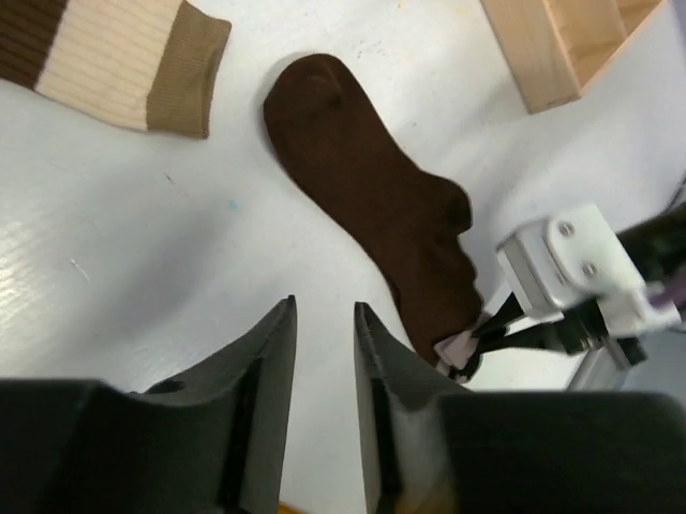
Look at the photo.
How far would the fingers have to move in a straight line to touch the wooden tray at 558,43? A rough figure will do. About 337 millimeters
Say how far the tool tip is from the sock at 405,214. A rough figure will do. About 184 millimeters
